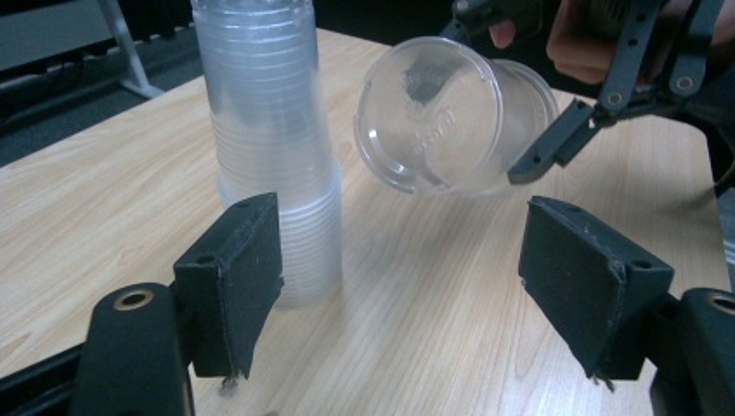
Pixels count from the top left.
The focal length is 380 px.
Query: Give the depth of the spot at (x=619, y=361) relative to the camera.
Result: Around 7.2 cm
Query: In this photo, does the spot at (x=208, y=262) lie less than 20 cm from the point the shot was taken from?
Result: Yes
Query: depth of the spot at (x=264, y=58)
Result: Around 15.4 cm
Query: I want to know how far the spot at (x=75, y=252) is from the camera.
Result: Around 28.5 cm
